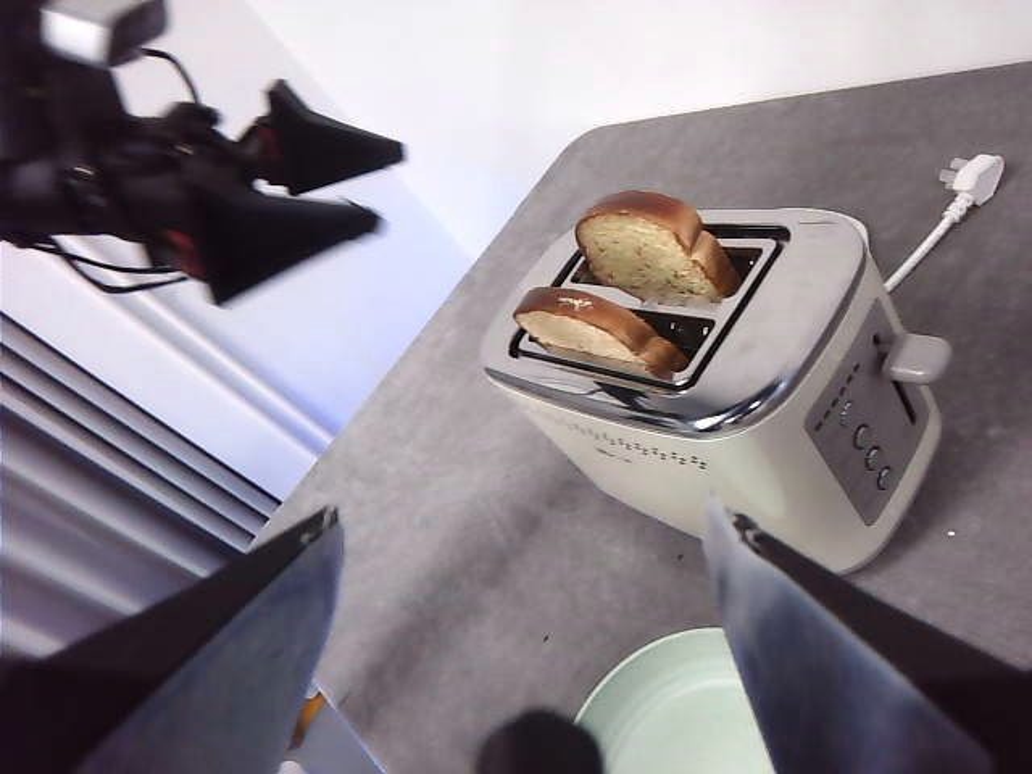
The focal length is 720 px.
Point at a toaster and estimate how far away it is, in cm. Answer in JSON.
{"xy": [800, 415], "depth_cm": 35.7}
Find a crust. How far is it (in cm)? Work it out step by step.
Position in the image: (565, 302)
Endpoints: (524, 297), (684, 357)
Size in pixels = √((684 − 524)² + (357 − 297)²) = 171 px
Actual size ≈ 10.1 cm
Distance from the camera = focal length × actual size / size in pixels = 720 × 10.1 / 171 = 42.5 cm
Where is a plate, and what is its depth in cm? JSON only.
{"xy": [671, 713], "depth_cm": 46.4}
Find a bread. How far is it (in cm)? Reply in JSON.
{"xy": [642, 241], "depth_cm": 43.9}
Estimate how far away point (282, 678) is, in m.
0.103
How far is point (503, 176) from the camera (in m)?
1.370
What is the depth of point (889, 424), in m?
0.405
